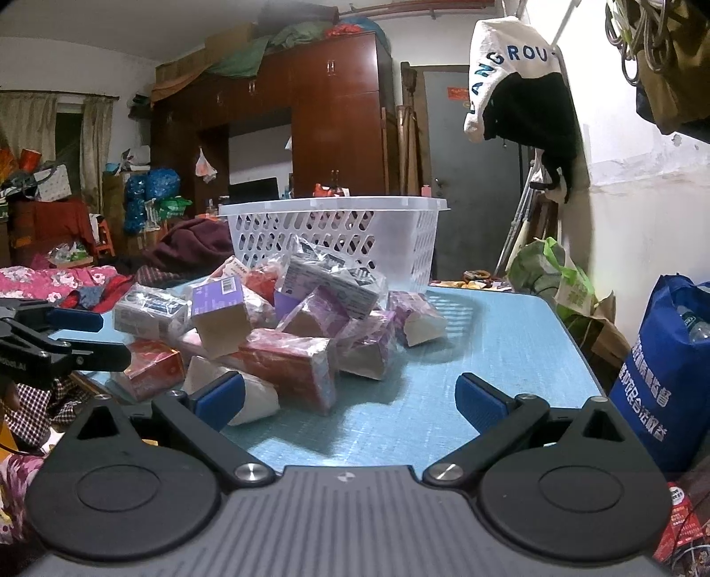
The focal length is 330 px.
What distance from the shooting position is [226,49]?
2490 millimetres

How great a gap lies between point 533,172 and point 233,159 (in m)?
3.102

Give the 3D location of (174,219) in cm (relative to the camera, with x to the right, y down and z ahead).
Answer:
(-178.1, -76.3, 290.0)

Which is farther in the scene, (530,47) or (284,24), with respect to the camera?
(284,24)

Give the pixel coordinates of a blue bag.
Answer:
(666, 373)

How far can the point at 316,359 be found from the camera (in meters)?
0.184

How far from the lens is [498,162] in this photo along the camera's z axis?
2.408 metres

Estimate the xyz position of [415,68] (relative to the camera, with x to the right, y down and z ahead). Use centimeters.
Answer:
(58.7, -213.0, 253.3)

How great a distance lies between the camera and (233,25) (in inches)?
99.45

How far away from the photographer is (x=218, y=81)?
2605 millimetres

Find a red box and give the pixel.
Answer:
[289, 369]

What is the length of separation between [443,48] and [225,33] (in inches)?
87.31

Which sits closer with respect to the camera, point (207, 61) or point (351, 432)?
point (351, 432)

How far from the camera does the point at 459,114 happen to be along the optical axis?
7.793ft

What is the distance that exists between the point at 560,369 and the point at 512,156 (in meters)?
2.714

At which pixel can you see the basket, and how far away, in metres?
(333, 235), 0.353 metres

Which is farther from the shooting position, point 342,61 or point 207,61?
point 207,61

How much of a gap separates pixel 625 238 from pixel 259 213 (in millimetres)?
965

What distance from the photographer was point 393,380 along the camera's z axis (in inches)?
9.28

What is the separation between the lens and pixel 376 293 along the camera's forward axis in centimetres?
24.1
